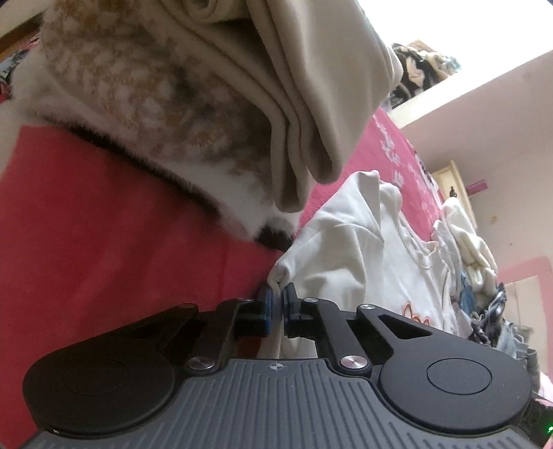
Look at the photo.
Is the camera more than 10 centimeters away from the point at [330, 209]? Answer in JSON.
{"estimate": true}
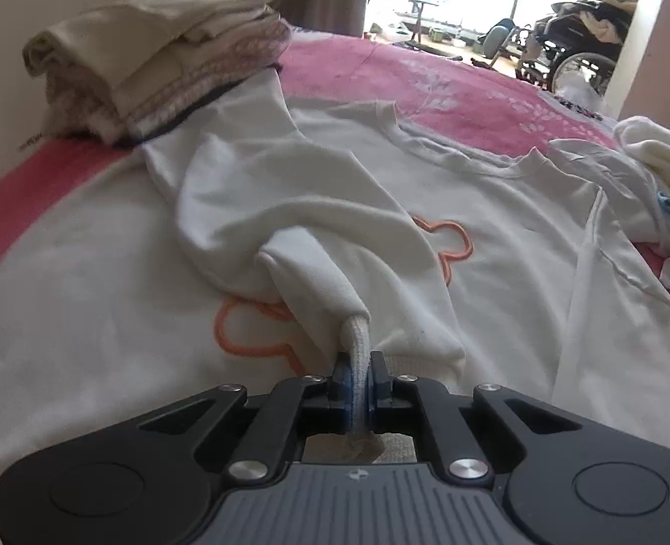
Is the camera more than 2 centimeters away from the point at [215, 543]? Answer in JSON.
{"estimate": true}
